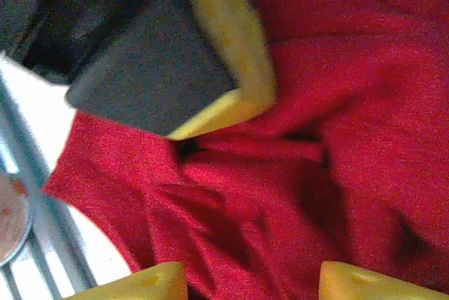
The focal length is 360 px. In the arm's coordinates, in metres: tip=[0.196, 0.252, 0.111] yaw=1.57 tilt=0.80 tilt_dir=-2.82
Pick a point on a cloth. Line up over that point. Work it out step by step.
Cloth: pixel (390, 162)
Spot straight below the gripper: (291, 272)
Offset right in the picture ≈ 0.039 m
Offset up in the picture ≈ 0.036 m
Picture right, in the arm's axes = (cos(yaw), sin(yaw)) = (cos(1.57), sin(1.57)) = (0.001, 1.000)
Picture up, in the arm's axes = (-sin(yaw), cos(yaw)) = (-1.000, 0.001)
Move = offset right * picture right + offset up * picture up = 0.039 * (0.001, 1.000) + 0.036 * (-1.000, 0.001) = (-0.036, 0.039) m
Goal = tip + move = (0.196, 0.252) + (-0.036, 0.039) = (0.160, 0.291) m
Distance to move = sqrt((-0.036)^2 + 0.039^2) = 0.053 m
Lined up before moving (within 0.02 m)? 0.053 >= 0.02, so no
